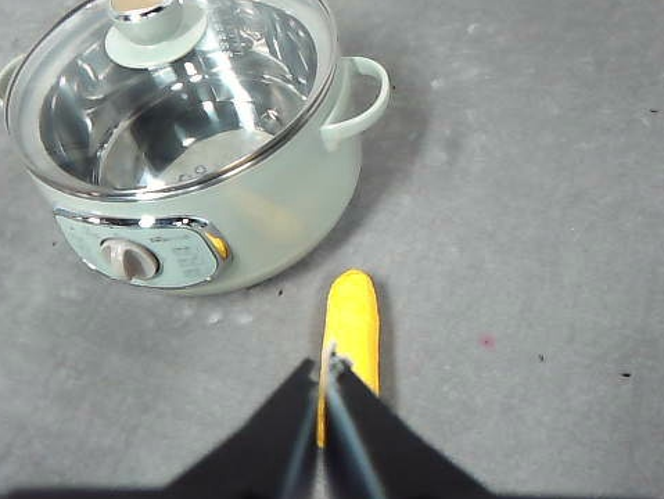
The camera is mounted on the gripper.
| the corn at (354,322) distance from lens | 0.418 m. |
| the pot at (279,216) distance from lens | 0.418 m. |
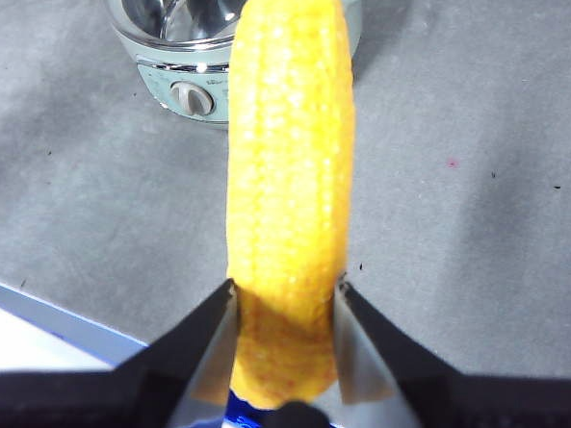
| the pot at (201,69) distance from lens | 0.364 m. |
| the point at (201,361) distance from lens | 0.087 m. |
